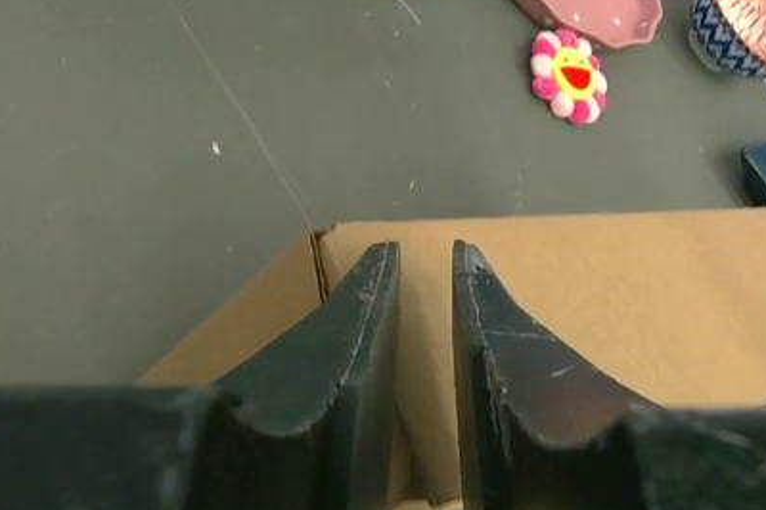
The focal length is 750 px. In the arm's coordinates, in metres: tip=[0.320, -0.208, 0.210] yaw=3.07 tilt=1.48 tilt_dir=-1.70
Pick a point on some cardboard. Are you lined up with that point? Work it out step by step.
Cardboard: at (707, 307)
Going straight down, the gripper lands at: (149, 455)
Gap right in the image ~ 0.100 m
Gap up in the image ~ 0.017 m
Image right, in the arm's axes = (cos(yaw), sin(yaw)) = (cos(3.07), sin(3.07)) = (-0.997, 0.072)
Image up, in the arm's axes = (-sin(yaw), cos(yaw)) = (-0.072, -0.997)
Move = gap right * image right + gap up * image up = 0.100 * (-0.997, 0.072) + 0.017 * (-0.072, -0.997) = (-0.101, -0.010) m
Target = tip + move = (0.320, -0.208) + (-0.101, -0.010) = (0.219, -0.218) m
Distance to move = sqrt((-0.101)**2 + (-0.010)**2) = 0.101 m
Lined up (within 0.02 m)? 0.101 >= 0.02, so no
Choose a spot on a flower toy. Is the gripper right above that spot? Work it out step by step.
Flower toy: at (567, 79)
Going straight down, the gripper lands at: (149, 455)
Gap right in the image ~ 0.229 m
Gap up in the image ~ 0.278 m
Image right, in the arm's axes = (cos(yaw), sin(yaw)) = (cos(3.07), sin(3.07)) = (-0.997, 0.072)
Image up, in the arm's axes = (-sin(yaw), cos(yaw)) = (-0.072, -0.997)
Move = gap right * image right + gap up * image up = 0.229 * (-0.997, 0.072) + 0.278 * (-0.072, -0.997) = (-0.248, -0.261) m
Target = tip + move = (0.320, -0.208) + (-0.248, -0.261) = (0.072, -0.469) m
Distance to move = sqrt((-0.248)**2 + (-0.261)**2) = 0.360 m
Lined up (within 0.02 m)? 0.360 >= 0.02, so no
